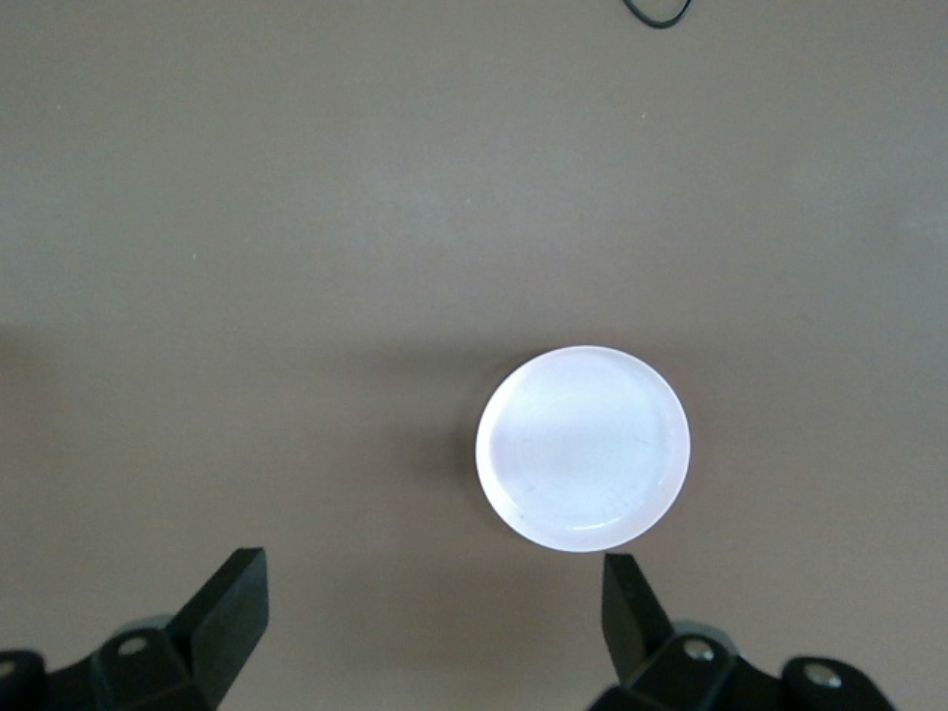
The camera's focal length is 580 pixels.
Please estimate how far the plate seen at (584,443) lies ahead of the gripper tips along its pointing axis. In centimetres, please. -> 34.4 centimetres
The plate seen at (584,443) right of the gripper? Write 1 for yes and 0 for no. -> 1
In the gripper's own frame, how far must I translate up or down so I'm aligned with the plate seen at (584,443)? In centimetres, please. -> down: 5.7 centimetres
